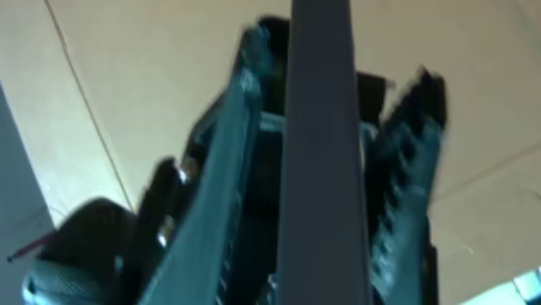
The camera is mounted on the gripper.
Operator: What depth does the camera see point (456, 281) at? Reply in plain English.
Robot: That's 81.5 cm.
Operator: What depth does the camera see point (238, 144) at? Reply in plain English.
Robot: That's 12.5 cm.
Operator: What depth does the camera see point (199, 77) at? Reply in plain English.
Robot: That's 84.6 cm.
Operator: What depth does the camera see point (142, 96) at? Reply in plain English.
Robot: That's 87.1 cm.
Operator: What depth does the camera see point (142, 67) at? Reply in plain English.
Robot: That's 86.6 cm.
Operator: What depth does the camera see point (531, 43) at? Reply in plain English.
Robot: That's 73.5 cm.
